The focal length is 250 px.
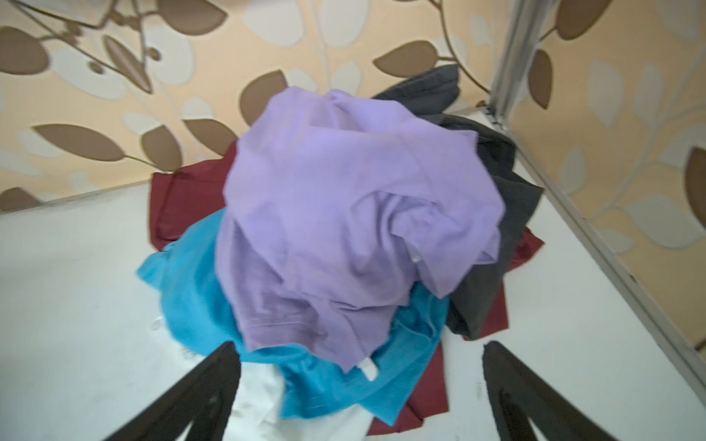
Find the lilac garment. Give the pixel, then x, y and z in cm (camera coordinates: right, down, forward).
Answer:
[344, 213], at (-1.0, -0.1, 17.5)

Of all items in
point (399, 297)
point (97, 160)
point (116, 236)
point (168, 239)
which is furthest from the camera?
point (97, 160)

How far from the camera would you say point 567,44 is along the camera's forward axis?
0.34 meters

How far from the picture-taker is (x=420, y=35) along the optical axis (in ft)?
1.27

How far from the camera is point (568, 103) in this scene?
353 millimetres

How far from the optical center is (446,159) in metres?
0.17

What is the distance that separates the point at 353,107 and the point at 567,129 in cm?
34.1

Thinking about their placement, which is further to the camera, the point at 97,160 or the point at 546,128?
the point at 97,160

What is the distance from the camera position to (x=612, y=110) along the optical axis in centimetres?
29.6

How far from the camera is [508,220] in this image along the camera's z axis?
0.28 metres

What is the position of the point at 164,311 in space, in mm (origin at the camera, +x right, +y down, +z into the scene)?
(-200, 93, 256)

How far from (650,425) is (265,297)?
0.33 meters

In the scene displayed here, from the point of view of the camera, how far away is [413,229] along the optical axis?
0.17 metres

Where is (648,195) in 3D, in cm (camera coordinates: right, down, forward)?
(32.4, -2.1, 27.6)

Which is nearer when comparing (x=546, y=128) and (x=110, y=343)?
(x=110, y=343)

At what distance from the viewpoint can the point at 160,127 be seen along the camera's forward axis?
0.43 m

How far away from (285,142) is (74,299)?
376 millimetres

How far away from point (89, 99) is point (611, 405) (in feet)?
2.42
